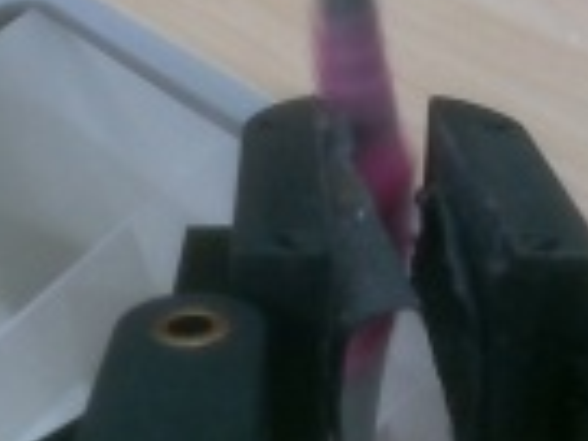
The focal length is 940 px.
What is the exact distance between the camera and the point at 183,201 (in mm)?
184

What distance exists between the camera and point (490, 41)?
297 millimetres

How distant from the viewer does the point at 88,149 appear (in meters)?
0.190

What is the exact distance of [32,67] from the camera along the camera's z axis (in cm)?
17.0

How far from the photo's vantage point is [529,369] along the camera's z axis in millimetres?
76

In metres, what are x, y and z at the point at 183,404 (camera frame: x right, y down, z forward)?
(-0.007, 0.012, 0.063)

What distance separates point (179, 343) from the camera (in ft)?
0.225

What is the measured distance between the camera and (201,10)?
1.053 feet

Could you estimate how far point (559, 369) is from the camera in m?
0.075

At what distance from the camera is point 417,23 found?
12.02 inches

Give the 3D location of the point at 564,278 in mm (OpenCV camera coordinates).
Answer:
(21, 4, 73)

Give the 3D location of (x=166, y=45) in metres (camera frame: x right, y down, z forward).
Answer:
(-0.021, -0.029, 0.151)
